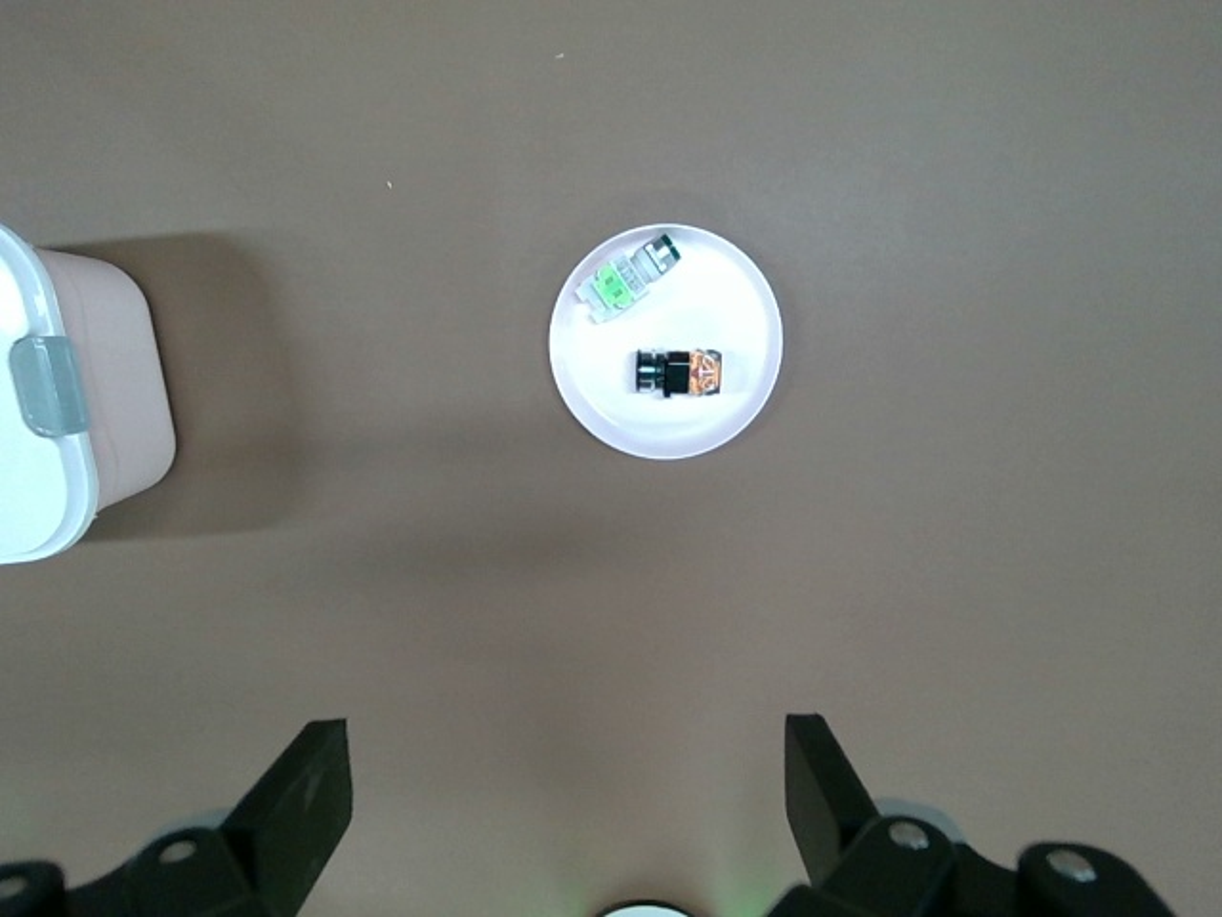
Operator: will need to grip the small pale pink plate, how wide is it
Robot: 0.186 m wide.
Operator: Estimate the camera's range to the handle.
Robot: 0.479 m from the camera.
Operator: Camera distance of the orange switch?
Robot: Depth: 0.585 m.
